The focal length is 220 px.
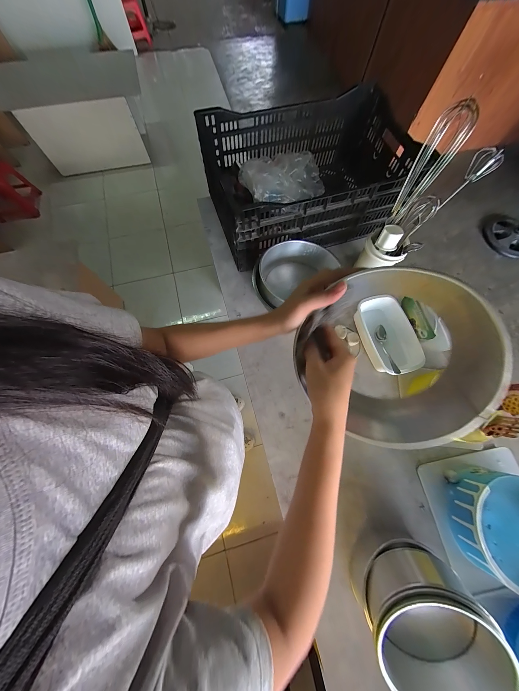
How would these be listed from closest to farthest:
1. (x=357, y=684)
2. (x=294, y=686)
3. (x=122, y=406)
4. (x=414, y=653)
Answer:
1. (x=122, y=406)
2. (x=414, y=653)
3. (x=357, y=684)
4. (x=294, y=686)

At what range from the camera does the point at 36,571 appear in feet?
0.379

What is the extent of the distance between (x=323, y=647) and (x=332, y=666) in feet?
0.089

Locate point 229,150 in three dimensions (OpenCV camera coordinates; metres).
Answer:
(-0.101, -0.659, 0.740)

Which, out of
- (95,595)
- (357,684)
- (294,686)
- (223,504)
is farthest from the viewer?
(294,686)

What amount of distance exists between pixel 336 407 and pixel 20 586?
0.240 metres

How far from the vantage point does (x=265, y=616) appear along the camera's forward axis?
0.205m

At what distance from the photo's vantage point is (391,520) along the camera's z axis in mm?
522

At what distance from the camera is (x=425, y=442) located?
0.251m

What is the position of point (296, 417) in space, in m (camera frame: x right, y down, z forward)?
(0.101, 0.195, 0.593)

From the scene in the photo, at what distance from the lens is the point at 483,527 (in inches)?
18.11

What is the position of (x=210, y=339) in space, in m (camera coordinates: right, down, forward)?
(-0.075, -0.009, 0.334)

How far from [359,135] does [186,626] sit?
1.259 meters

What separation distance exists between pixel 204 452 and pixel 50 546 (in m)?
0.182

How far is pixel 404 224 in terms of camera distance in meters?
0.579

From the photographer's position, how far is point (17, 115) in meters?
1.432

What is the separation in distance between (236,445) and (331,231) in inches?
27.15

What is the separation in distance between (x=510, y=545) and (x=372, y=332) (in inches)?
21.02

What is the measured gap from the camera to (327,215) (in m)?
0.632

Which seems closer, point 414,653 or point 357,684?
point 414,653

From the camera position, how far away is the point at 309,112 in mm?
722

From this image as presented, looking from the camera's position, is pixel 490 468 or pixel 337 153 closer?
pixel 490 468

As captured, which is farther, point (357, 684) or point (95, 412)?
point (357, 684)
